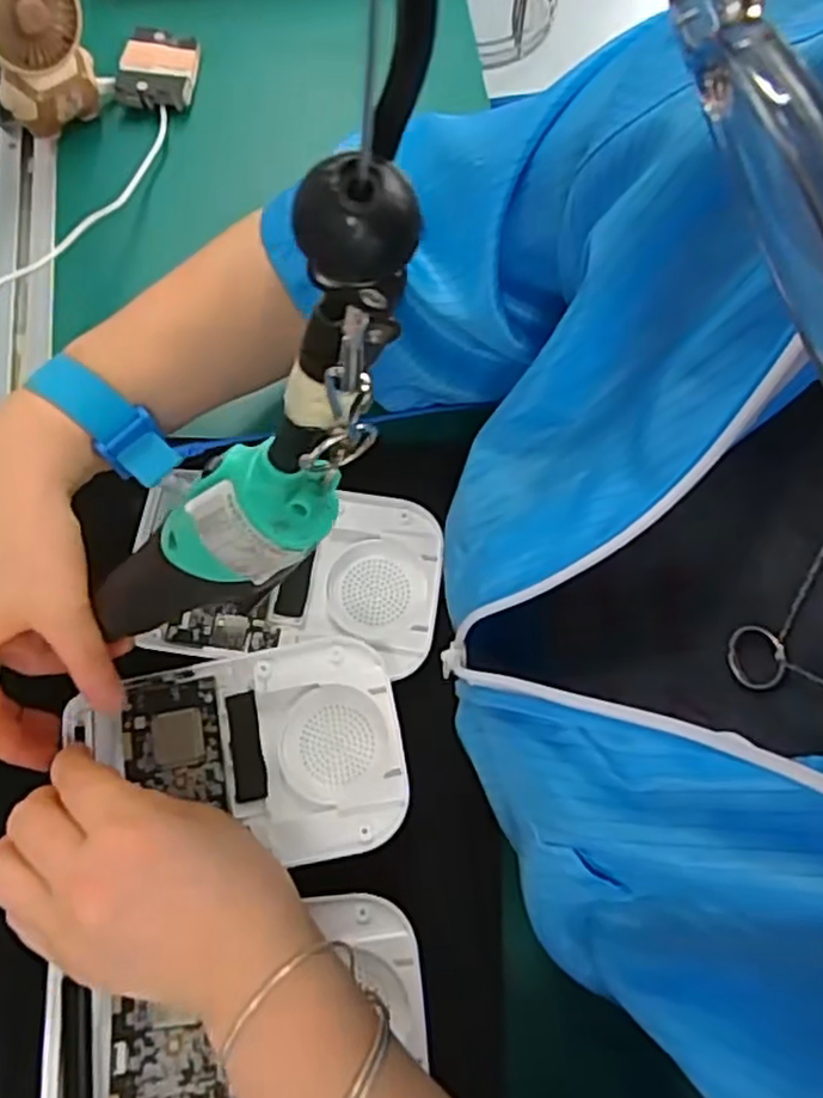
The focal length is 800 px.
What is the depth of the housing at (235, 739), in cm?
36.9
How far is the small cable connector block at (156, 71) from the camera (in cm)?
54.9
